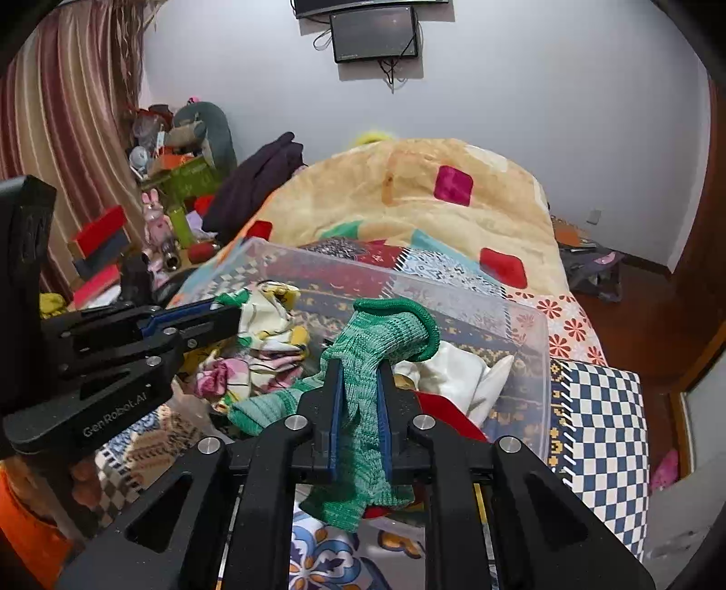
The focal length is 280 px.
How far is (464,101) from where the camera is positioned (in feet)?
3.302

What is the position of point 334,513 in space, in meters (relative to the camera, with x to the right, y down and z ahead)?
(-0.007, 0.075, 0.078)

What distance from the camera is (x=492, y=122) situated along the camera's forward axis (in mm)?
1027

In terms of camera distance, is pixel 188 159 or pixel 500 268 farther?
pixel 188 159

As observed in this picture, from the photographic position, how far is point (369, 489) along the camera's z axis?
3.26 inches

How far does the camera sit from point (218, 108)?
1258 mm

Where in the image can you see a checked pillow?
[604,422]

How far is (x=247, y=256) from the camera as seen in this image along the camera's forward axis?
0.780ft

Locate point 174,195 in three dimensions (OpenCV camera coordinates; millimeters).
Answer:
(-998, -584, 1249)

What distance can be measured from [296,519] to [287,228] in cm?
56.7

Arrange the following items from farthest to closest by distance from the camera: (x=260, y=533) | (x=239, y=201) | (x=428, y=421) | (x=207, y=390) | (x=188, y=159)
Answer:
(x=188, y=159) → (x=239, y=201) → (x=207, y=390) → (x=428, y=421) → (x=260, y=533)

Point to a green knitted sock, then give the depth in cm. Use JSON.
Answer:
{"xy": [386, 331], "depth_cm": 12.0}

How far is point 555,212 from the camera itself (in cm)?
120.6

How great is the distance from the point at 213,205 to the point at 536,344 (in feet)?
2.878

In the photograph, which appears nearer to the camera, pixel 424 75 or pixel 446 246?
pixel 446 246

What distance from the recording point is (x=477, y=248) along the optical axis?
1.527 ft

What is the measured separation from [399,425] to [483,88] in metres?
1.455

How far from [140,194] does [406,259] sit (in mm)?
1789

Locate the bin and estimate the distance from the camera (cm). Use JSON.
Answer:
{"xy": [522, 326], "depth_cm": 18.4}

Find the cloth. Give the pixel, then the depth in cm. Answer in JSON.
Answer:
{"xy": [268, 317], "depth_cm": 14.8}

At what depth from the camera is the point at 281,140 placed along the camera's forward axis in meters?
0.846
